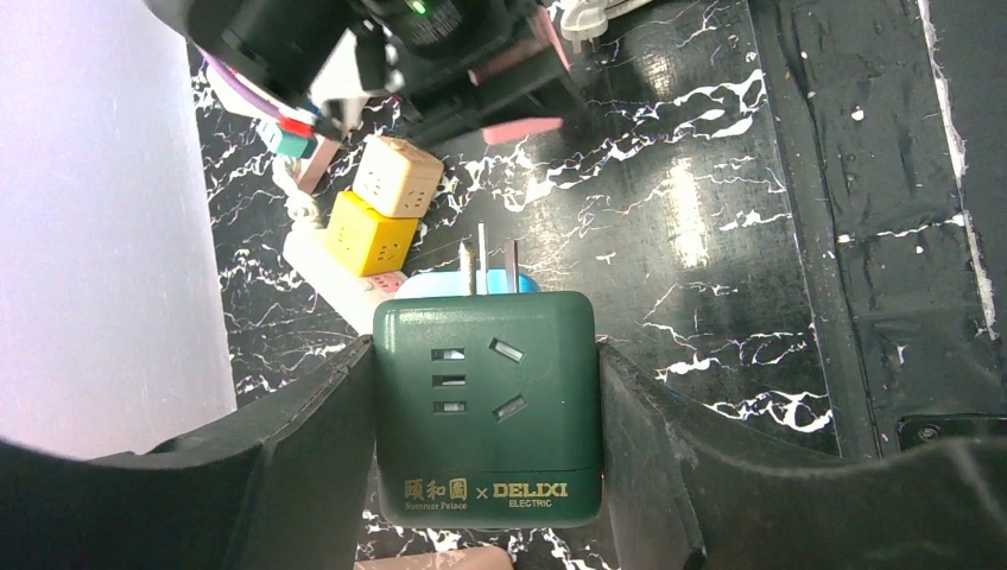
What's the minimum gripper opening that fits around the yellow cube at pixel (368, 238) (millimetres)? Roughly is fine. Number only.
78
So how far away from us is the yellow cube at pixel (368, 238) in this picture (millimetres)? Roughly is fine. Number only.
466
